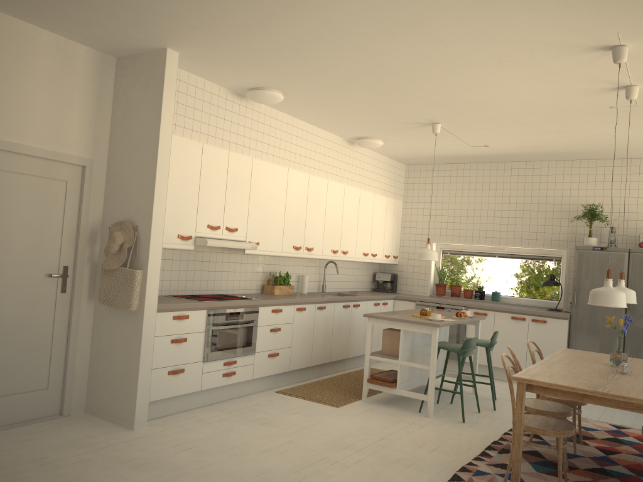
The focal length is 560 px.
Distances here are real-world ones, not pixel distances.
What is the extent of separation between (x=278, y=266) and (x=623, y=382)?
392cm

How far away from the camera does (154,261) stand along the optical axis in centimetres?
424

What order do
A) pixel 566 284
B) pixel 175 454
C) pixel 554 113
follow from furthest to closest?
pixel 566 284 → pixel 554 113 → pixel 175 454

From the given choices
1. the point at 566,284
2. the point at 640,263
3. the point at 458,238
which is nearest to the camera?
the point at 640,263

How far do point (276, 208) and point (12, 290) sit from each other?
2.68 metres

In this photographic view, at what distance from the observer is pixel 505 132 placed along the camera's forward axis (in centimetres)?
606

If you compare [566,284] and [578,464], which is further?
[566,284]

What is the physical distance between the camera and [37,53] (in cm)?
404

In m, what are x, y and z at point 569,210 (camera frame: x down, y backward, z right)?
(-0.34, -7.23, 3.22)

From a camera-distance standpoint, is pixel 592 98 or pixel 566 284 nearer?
pixel 592 98

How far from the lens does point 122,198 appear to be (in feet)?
14.5

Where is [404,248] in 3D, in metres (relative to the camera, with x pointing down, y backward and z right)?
(0.18, -8.46, 1.26)

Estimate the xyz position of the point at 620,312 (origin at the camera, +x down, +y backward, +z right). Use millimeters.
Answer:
(870, -6375, 3425)

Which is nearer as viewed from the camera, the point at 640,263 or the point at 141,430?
the point at 141,430

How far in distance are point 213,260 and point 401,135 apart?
2.67m

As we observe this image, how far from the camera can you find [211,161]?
16.7 feet

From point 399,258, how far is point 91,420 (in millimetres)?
5233

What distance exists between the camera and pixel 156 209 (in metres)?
4.23

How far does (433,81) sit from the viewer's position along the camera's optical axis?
458 centimetres

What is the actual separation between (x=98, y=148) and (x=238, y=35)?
1.52 metres

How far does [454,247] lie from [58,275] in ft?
18.4

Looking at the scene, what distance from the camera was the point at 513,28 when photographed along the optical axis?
11.3 ft

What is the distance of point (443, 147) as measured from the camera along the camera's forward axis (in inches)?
280
